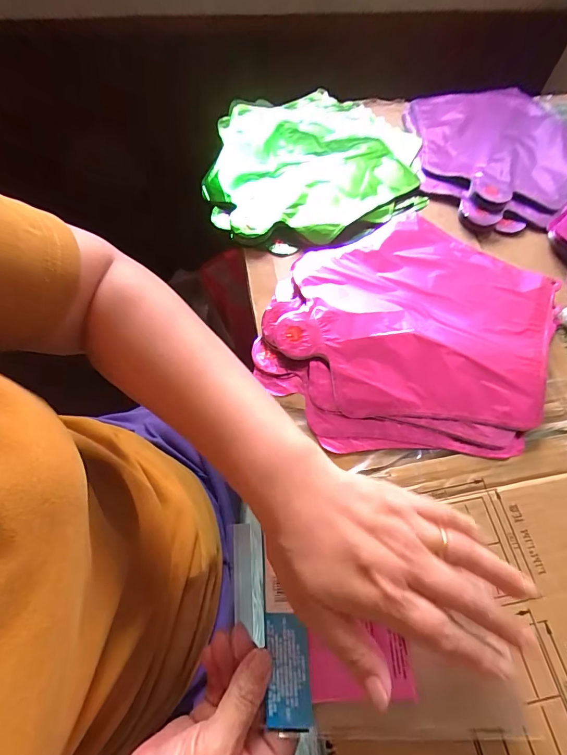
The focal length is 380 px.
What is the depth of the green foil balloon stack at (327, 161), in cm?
45.6
